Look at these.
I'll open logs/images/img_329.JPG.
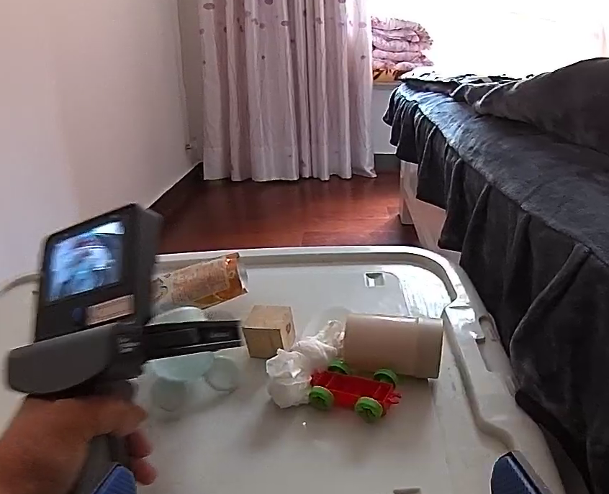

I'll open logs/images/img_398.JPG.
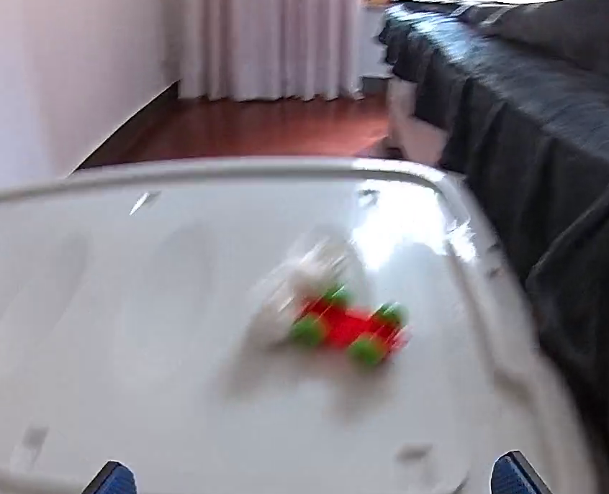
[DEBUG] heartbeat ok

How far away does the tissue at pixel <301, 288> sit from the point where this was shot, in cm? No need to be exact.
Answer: 29
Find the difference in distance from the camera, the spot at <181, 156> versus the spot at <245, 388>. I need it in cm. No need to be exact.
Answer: 123
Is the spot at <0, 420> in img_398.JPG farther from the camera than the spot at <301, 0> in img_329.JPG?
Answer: Nope
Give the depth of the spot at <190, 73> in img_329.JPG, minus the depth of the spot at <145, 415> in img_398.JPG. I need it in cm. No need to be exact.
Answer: 173
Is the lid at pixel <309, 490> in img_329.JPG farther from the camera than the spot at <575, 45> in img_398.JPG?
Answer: Nope
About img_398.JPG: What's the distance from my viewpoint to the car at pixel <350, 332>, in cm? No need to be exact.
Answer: 27
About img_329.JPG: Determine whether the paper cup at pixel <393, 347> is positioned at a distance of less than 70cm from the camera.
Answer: Yep
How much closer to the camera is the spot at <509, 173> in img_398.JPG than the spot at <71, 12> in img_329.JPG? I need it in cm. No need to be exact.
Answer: 64
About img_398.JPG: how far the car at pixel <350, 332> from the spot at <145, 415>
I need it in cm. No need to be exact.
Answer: 13
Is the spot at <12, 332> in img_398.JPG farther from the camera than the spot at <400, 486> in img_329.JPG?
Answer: Yep
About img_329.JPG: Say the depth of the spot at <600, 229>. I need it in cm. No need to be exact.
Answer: 28
